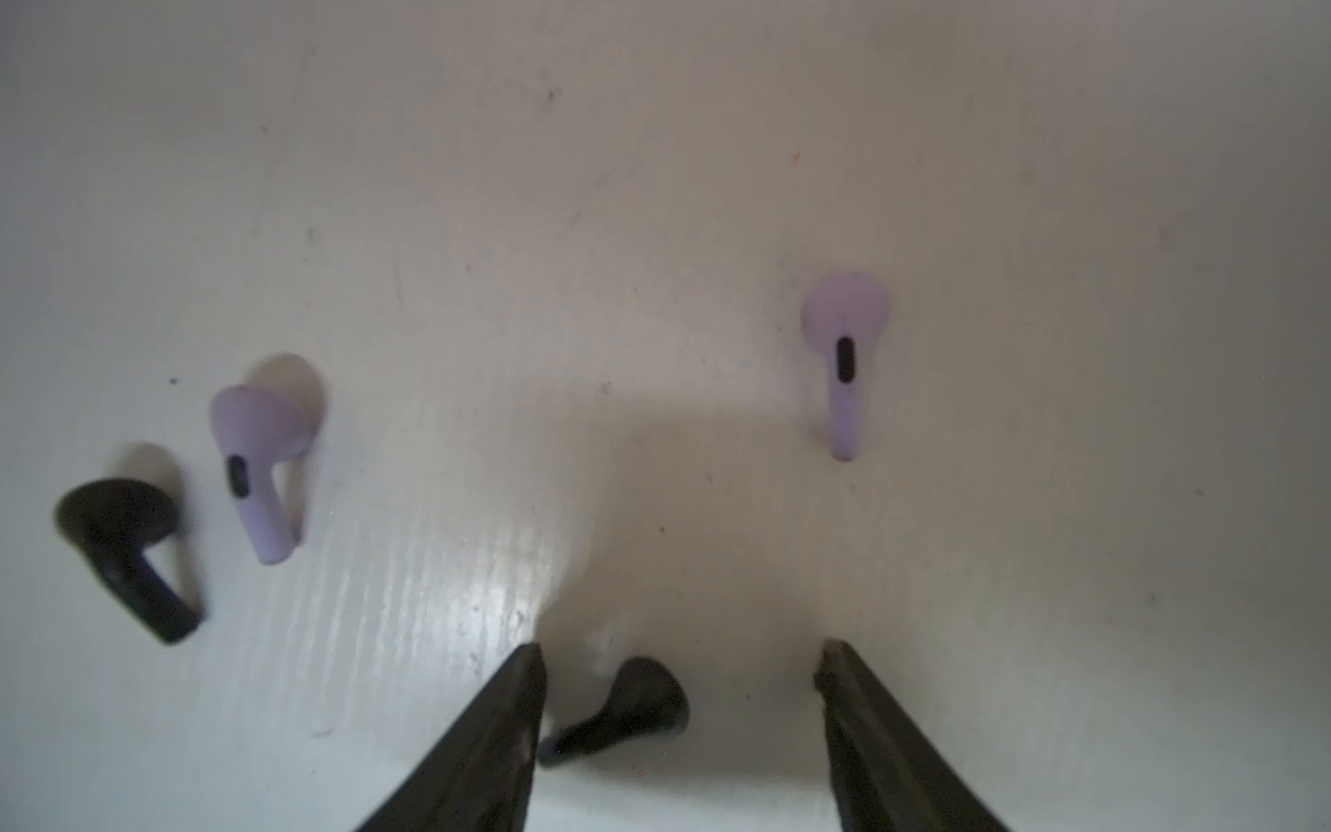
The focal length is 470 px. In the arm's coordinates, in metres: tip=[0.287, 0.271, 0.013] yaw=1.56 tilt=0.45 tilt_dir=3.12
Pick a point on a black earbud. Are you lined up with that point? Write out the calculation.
Black earbud: pixel (136, 518)
Where the gripper would land: (677, 658)
Gap right in the picture ≈ -0.101 m
Gap up in the picture ≈ 0.030 m
Picture right, in the arm's axes = (cos(yaw), sin(yaw)) = (cos(1.56), sin(1.56)) = (0.011, 1.000)
Picture up, in the arm's axes = (-sin(yaw), cos(yaw)) = (-1.000, 0.011)
Move = gap right × picture right + gap up × picture up = -0.101 × (0.011, 1.000) + 0.030 × (-1.000, 0.011) = (-0.031, -0.101) m
Target = tip + move = (0.287, 0.271) + (-0.031, -0.101) = (0.256, 0.170) m
Distance to move = √((-0.031)² + (-0.101)²) = 0.106 m
Lined up (within 0.02 m)? 0.106 ≥ 0.02, so no
